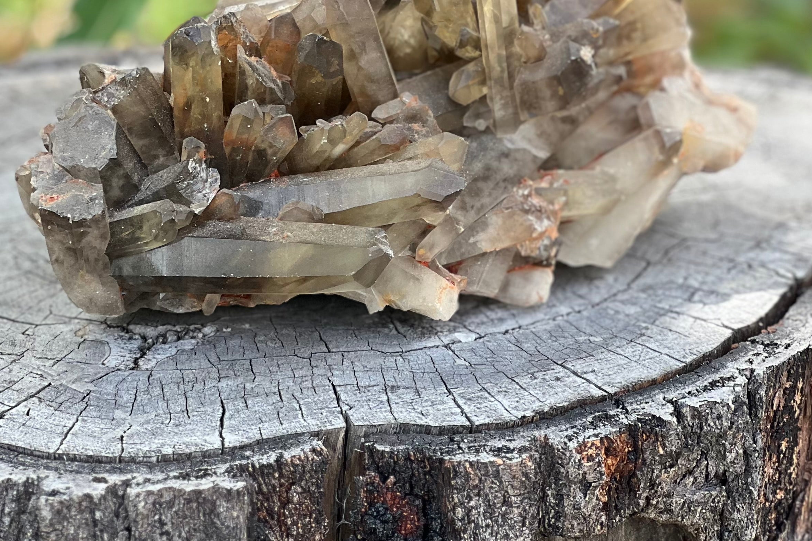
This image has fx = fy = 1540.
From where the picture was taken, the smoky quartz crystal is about 12.2 inches away.
